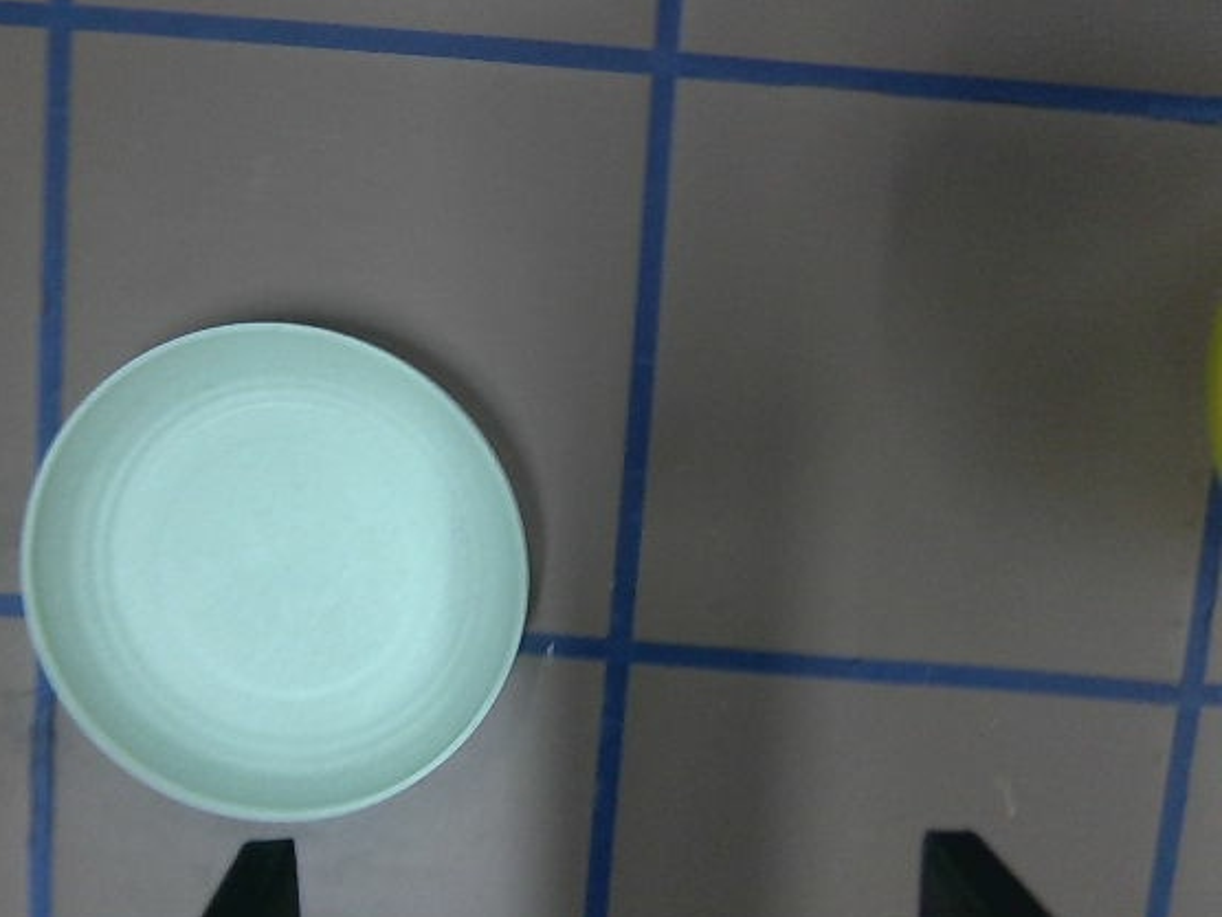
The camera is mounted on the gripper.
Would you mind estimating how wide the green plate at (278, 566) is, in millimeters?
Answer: 221 mm
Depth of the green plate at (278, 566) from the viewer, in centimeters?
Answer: 46.4 cm
